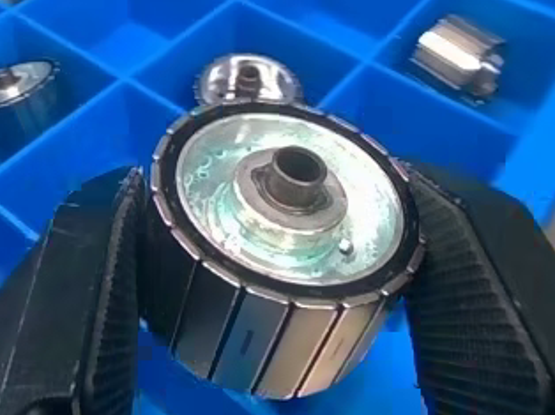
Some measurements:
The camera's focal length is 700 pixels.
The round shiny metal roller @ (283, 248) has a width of 3.2 centimeters.
